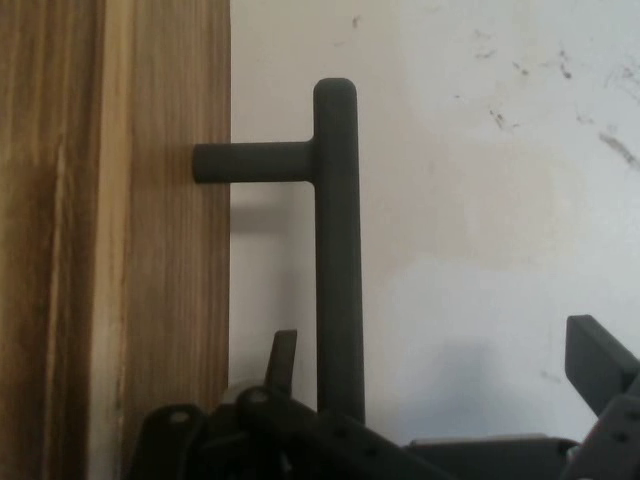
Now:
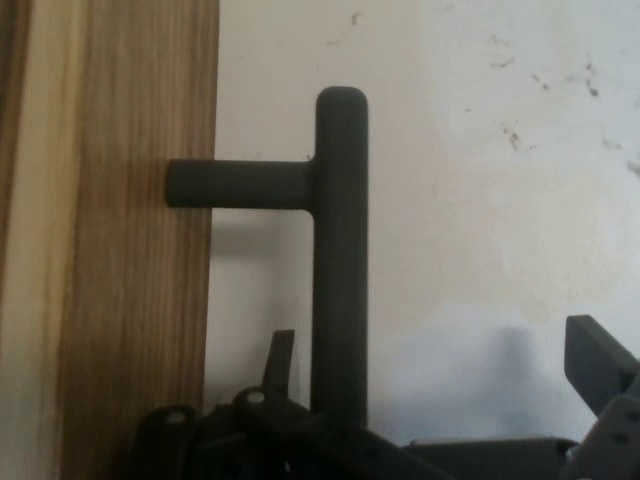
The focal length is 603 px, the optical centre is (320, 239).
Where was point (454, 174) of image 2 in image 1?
[445, 153]
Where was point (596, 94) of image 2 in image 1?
[569, 77]
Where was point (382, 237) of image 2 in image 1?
[382, 211]
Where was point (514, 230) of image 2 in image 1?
[500, 200]
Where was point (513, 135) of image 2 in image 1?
[498, 116]
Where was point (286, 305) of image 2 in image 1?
[298, 274]
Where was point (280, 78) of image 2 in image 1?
[287, 74]
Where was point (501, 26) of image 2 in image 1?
[483, 20]
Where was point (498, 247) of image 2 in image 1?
[486, 216]
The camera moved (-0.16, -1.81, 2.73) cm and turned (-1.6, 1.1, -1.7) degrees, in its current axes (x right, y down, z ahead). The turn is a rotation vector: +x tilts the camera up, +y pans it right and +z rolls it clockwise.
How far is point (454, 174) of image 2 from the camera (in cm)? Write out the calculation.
Match in image 1: (445, 153)
Lens distortion: small
Corrected for the turn = (445, 153) rotated by (1.6, -1.1, 1.7) degrees = (436, 140)
Disparity in y = 140 - 174 = -34 px
Pixels from centre = 140 - 239 = -99 px
Depth = (focal length · move down - pixels from centre · move ahead) / disparity = (603 · (-1.81) - (-99) · 2.73) / (-34) = (-1091.43 - (-270.27)) / (-34) = -821.16 / (-34) = 24.2 cm
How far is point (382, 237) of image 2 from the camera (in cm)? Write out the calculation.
Match in image 1: (382, 211)
Lens distortion: small
Corrected for the turn = (382, 211) rotated by (1.6, -1.1, 1.7) degrees = (371, 196)
Disparity in y = 196 - 237 = -41 px
Pixels from centre = 196 - 239 = -43 px
Depth = (focal length · move down - pixels from centre · move ahead) / disparity = (603 · (-1.81) - (-43) · 2.73) / (-41) = (-1091.43 - (-117.39)) / (-41) = -974.04 / (-41) = 23.8 cm
